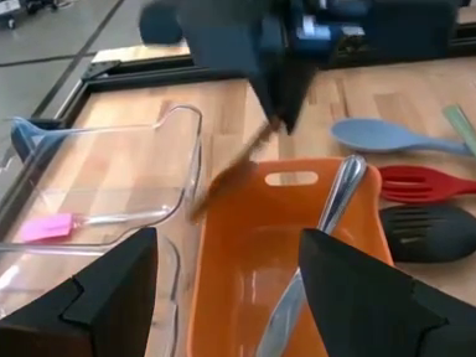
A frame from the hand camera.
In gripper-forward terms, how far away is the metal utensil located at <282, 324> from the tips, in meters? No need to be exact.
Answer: 0.15
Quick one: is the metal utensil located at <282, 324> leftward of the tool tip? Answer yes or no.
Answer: no
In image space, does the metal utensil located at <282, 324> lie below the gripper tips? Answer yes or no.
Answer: yes
